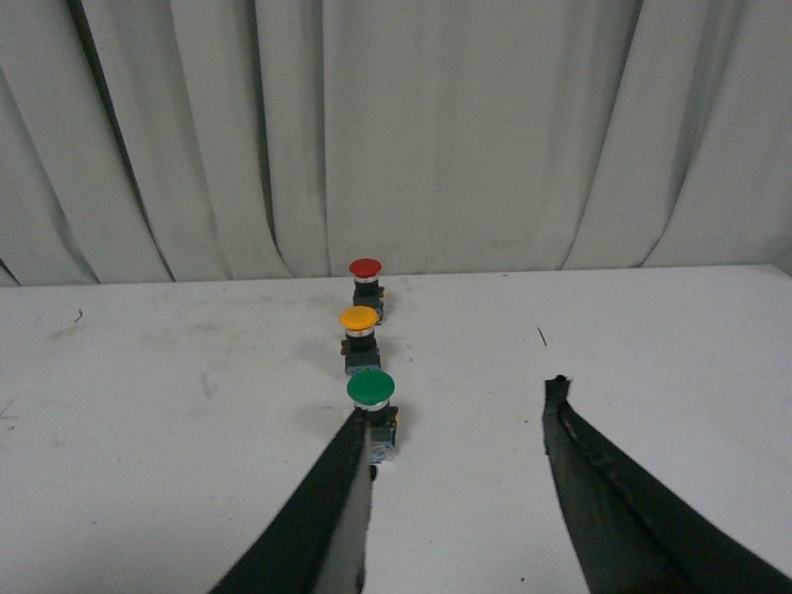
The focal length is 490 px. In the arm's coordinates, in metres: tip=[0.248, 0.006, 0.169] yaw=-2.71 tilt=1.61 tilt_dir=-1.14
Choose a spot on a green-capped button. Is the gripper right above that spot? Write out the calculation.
Green-capped button: pixel (369, 386)
Spot straight below the gripper: below the image
Error right in the image ≈ -0.036 m
Error up in the image ≈ 0.239 m
Image right, in the arm's axes = (cos(yaw), sin(yaw)) = (cos(-2.71), sin(-2.71)) = (-0.908, -0.418)
Image up, in the arm's axes = (-sin(yaw), cos(yaw)) = (0.418, -0.908)
Move = error right × image right + error up × image up = -0.036 × (-0.908, -0.418) + 0.239 × (0.418, -0.908) = (0.133, -0.202) m
Goal = tip + move = (0.248, 0.006) + (0.133, -0.202) = (0.381, -0.196) m
Length of the move = √(0.133² + (-0.202)²) = 0.242 m
Lined up (within 0.02 m)? 0.242 ≥ 0.02, so no
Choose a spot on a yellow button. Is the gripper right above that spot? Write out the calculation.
Yellow button: pixel (359, 318)
Spot straight below the gripper: below the image
Error right in the image ≈ -0.052 m
Error up in the image ≈ 0.340 m
Image right, in the arm's axes = (cos(yaw), sin(yaw)) = (cos(-2.71), sin(-2.71)) = (-0.908, -0.418)
Image up, in the arm's axes = (-sin(yaw), cos(yaw)) = (0.418, -0.908)
Move = error right × image right + error up × image up = -0.052 × (-0.908, -0.418) + 0.340 × (0.418, -0.908) = (0.189, -0.287) m
Goal = tip + move = (0.248, 0.006) + (0.189, -0.287) = (0.437, -0.281) m
Length of the move = √(0.189² + (-0.287)²) = 0.344 m
Lined up (within 0.02 m)? 0.344 ≥ 0.02, so no
